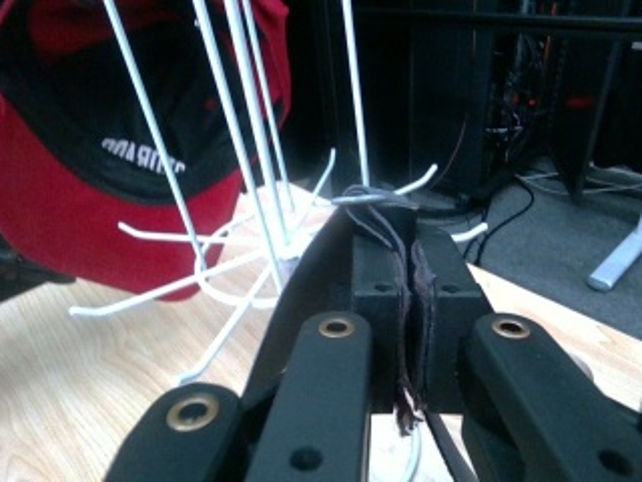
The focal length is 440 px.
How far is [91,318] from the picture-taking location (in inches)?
20.74

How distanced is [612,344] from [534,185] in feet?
5.456

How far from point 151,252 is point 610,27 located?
96.4cm

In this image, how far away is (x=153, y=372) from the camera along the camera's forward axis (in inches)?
17.61

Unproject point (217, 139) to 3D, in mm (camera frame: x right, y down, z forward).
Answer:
(-80, -80, 349)

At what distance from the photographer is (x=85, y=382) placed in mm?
447

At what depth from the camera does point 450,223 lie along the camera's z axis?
1703mm

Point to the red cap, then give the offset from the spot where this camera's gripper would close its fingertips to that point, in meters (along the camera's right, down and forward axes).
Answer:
(89, 151), offset (-0.190, -0.075, 0.227)

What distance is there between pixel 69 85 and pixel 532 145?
6.447 ft

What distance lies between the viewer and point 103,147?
34.3cm

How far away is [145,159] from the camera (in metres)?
0.349

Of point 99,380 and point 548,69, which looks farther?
point 548,69

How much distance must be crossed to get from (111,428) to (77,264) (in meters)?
0.157

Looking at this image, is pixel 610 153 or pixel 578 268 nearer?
pixel 578 268

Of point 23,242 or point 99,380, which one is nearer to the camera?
point 23,242

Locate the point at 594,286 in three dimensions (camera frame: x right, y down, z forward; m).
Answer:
(0.860, 0.142, 1.298)

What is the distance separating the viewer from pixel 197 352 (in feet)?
1.518

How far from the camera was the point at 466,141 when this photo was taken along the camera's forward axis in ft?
5.320
